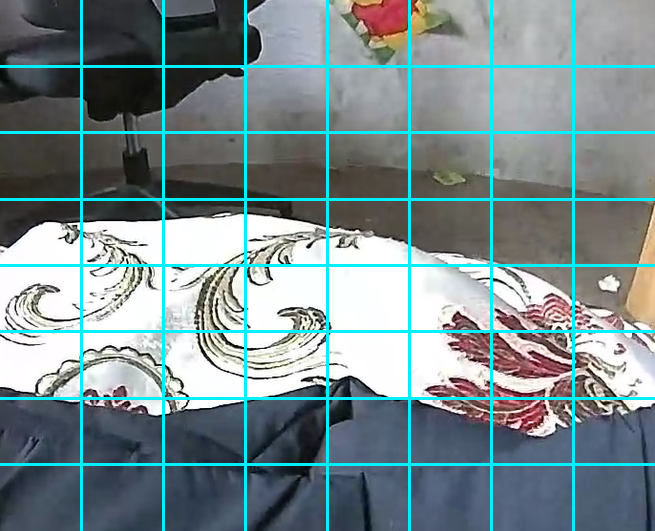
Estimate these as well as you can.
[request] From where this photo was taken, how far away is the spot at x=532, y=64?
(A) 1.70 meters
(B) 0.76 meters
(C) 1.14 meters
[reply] (A)
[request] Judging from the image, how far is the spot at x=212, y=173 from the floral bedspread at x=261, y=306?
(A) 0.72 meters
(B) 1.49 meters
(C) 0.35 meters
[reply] (B)
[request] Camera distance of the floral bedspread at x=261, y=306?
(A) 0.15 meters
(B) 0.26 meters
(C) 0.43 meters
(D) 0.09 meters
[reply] (B)
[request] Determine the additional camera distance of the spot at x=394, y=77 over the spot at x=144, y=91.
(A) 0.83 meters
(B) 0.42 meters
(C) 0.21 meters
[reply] (A)
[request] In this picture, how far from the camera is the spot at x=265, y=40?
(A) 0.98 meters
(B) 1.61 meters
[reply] (B)
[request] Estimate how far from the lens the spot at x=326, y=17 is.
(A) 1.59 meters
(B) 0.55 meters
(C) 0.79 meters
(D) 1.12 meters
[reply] (A)
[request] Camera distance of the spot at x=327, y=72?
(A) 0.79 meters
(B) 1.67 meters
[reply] (B)
